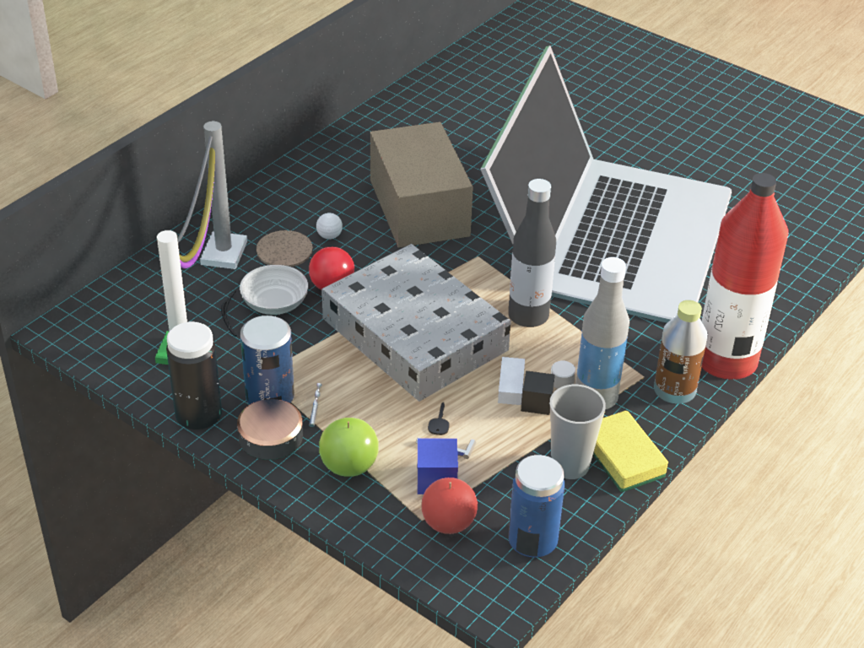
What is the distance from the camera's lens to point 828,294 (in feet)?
7.201

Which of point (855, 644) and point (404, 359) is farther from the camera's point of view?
point (855, 644)

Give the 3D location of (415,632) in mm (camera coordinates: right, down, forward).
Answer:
(-28, 528, 2521)

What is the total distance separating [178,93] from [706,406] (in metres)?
2.134

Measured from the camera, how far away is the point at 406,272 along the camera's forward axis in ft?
6.953

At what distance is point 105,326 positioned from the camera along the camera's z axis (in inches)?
83.02

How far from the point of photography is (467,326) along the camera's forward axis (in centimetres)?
203.4

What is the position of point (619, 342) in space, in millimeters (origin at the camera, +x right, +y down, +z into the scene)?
(245, 24, 1924)

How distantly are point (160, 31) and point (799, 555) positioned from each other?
2.264 m

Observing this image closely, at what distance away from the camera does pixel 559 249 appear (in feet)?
7.358

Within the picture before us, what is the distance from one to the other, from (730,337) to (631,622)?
0.738m

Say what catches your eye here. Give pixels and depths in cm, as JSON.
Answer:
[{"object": "cylinder", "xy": [563, 374], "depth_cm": 201.4}, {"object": "bottle", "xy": [533, 261], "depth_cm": 204.1}]

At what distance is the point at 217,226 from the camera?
2.187 metres

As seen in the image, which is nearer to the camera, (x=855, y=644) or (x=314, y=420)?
(x=314, y=420)

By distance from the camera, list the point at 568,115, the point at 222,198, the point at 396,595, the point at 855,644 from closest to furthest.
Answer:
1. the point at 396,595
2. the point at 222,198
3. the point at 568,115
4. the point at 855,644

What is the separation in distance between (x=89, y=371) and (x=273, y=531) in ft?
2.423

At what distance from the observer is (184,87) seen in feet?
12.376

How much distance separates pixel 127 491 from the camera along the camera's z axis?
98.02 inches
